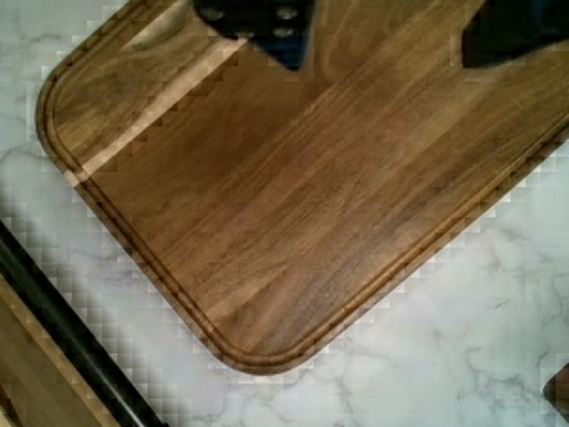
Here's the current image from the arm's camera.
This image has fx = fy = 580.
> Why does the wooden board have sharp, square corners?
It doesn't; its corners are rounded.
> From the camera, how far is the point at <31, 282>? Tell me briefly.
Estimated at 38 cm.
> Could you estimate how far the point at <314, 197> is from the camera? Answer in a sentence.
I'd estimate 45 cm.
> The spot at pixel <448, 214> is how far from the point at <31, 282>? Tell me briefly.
About 30 cm, straight-line.
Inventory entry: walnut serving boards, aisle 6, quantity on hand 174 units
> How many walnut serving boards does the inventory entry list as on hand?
The entry lists 174 units on hand.
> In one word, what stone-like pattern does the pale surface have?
Marbled
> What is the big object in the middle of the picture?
A wooden cutting board.
